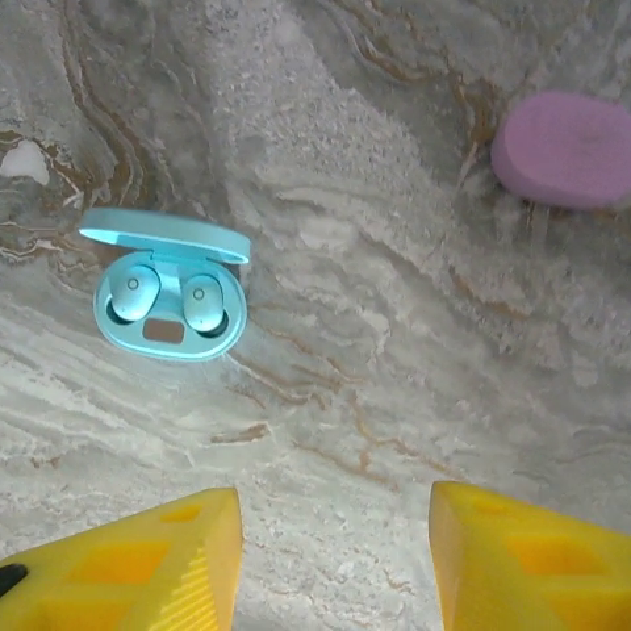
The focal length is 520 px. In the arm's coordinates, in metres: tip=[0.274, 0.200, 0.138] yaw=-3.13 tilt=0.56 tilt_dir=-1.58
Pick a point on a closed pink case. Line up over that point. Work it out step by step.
Closed pink case: pixel (568, 147)
Where the gripper would land: (330, 434)
Gap right in the image ≈ 0.094 m
Gap up in the image ≈ 0.112 m
Image right, in the arm's axes = (cos(yaw), sin(yaw)) = (cos(-3.13), sin(-3.13)) = (-1.000, -0.012)
Image up, in the arm's axes = (-sin(yaw), cos(yaw)) = (0.012, -1.000)
Move = gap right * image right + gap up * image up = 0.094 * (-1.000, -0.012) + 0.112 * (0.012, -1.000) = (-0.093, -0.113) m
New position = tip + move = (0.274, 0.200) + (-0.093, -0.113) = (0.181, 0.087) m
Length of the move = sqrt((-0.093)^2 + (-0.113)^2) = 0.146 m
Lined up already (within 0.02 m)? 0.146 >= 0.02, so no
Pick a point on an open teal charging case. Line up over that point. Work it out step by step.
Open teal charging case: pixel (168, 293)
Where the gripper would land: (330, 434)
Gap right in the image ≈ -0.062 m
Gap up in the image ≈ 0.057 m
Image right, in the arm's axes = (cos(yaw), sin(yaw)) = (cos(-3.13), sin(-3.13)) = (-1.000, -0.012)
Image up, in the arm's axes = (-sin(yaw), cos(yaw)) = (0.012, -1.000)
Move = gap right * image right + gap up * image up = -0.062 * (-1.000, -0.012) + 0.057 * (0.012, -1.000) = (0.063, -0.056) m
New position = tip + move = (0.274, 0.200) + (0.063, -0.056) = (0.337, 0.144) m
Length of the move = sqrt(0.063^2 + (-0.056)^2) = 0.084 m
Lined up already (within 0.02 m)? 0.084 >= 0.02, so no
